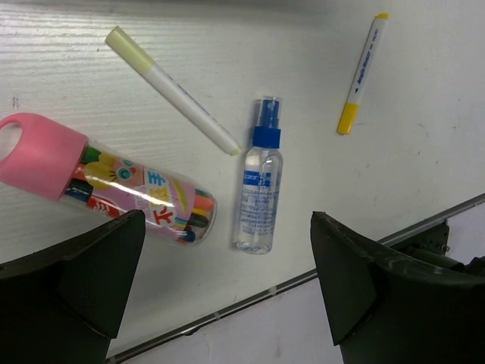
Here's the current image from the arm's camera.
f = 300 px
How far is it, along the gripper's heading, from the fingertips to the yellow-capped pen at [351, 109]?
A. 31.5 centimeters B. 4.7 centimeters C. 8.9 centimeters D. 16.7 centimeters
D.
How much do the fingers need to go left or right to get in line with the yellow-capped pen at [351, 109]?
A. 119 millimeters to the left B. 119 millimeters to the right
B.
